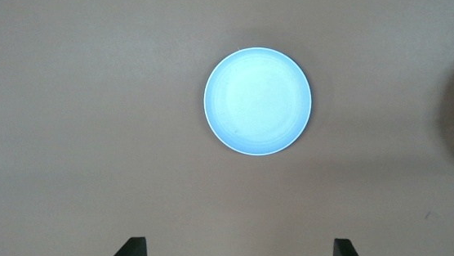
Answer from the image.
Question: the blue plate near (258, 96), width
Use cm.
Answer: about 20.0 centimeters

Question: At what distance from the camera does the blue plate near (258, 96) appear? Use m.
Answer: about 0.606 meters

